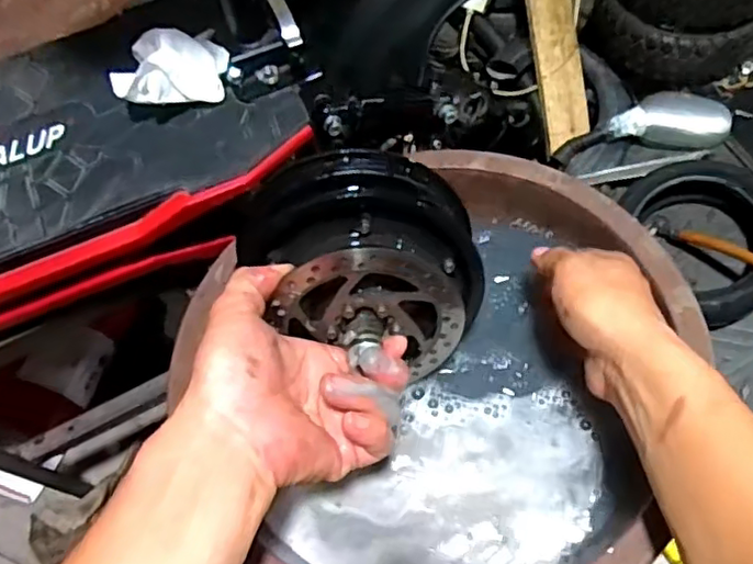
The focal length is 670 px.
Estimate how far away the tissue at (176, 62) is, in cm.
52.9
